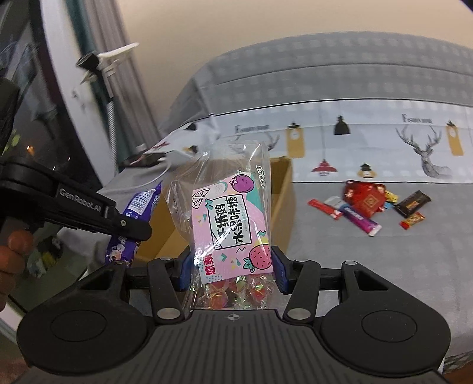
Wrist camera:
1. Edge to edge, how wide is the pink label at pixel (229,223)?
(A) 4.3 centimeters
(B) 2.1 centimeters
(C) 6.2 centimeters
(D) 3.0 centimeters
(A)
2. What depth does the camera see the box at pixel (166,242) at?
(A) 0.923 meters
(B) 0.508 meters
(B)
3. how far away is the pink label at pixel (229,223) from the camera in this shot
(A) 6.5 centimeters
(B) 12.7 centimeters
(B)
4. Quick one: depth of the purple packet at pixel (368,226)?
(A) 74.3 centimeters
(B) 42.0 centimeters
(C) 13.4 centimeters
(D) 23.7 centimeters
(B)
